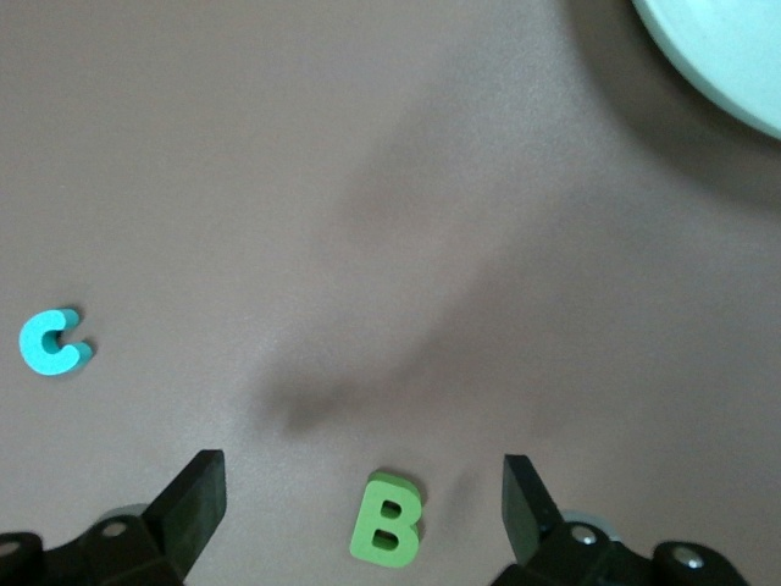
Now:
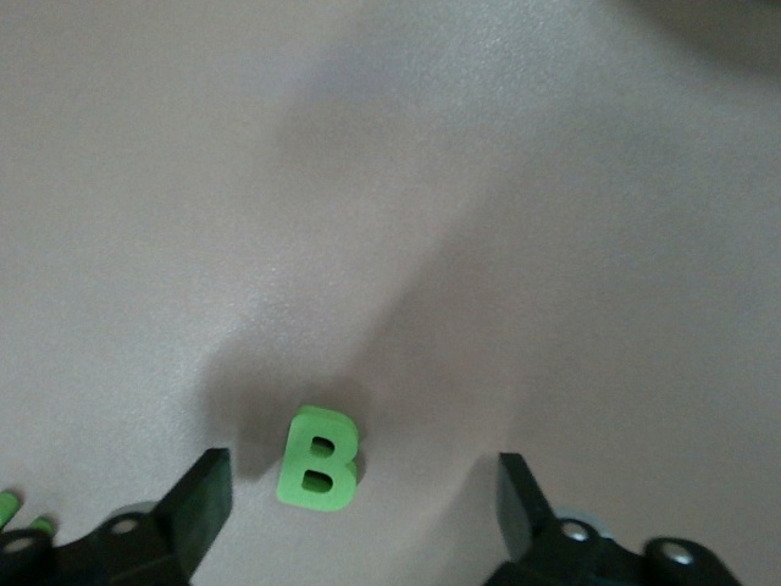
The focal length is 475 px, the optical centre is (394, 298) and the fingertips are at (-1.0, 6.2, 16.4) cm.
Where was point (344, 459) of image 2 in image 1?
[409, 521]
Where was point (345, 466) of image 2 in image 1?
[410, 528]
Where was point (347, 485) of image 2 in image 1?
[410, 544]
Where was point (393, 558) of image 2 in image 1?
out of view
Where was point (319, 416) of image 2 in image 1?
[389, 483]
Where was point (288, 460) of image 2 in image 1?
[361, 520]
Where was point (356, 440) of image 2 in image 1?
[420, 504]
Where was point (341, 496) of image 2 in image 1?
[405, 554]
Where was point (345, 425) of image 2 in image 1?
[411, 491]
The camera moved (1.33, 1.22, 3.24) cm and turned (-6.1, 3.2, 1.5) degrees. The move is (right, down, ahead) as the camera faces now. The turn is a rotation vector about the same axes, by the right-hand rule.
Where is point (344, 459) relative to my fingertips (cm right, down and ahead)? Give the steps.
Match in image 1: (409, 521)
Lens distortion: small
With the camera's turn undone = (409, 521) rotated by (6.1, -3.2, -1.5) degrees = (387, 462)
Parallax in x = 387 - 344 = 43 px
Pixels from centre = 387 - 394 = -7 px
Depth = (focal length * move right - pixels from centre * move ahead) / parallax = (475 * 1.33 - (-7) * 3.24) / 43 = (631.75 - (-22.68)) / 43 = 654.43 / 43 = 15.2 cm
Right of the camera = (x - centre x) * depth / focal length = (344 - 394) * 15.2 / 475 = -1.6 cm
Down from the camera = (y - centre y) * depth / focal length = (459 - 298) * 15.2 / 475 = 5.2 cm
From the fingertips = (right, down, depth) - fingertips = (-1.6, 5.2, 15.2) - (-1.0, 6.2, 16.4) = (-0.6, -1.0, -1.2) cm
Is that point where the fingertips would close? maybe
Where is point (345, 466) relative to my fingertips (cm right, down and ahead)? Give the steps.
Match in image 1: (410, 528)
Lens distortion: small
With the camera's turn undone = (410, 528) rotated by (6.1, -3.2, -1.5) degrees = (388, 468)
Parallax in x = 388 - 345 = 43 px
Pixels from centre = 388 - 394 = -6 px
Depth = (focal length * move right - pixels from centre * move ahead) / parallax = (475 * 1.33 - (-6) * 3.24) / 43 = (631.75 - (-19.44)) / 43 = 651.19 / 43 = 15.1 cm
Right of the camera = (x - centre x) * depth / focal length = (345 - 394) * 15.1 / 475 = -1.6 cm
Down from the camera = (y - centre y) * depth / focal length = (466 - 298) * 15.1 / 475 = 5.3 cm
From the fingertips = (right, down, depth) - fingertips = (-1.6, 5.3, 15.1) - (-1.0, 6.2, 16.4) = (-0.6, -0.9, -1.3) cm
Is that point where the fingertips would close? yes
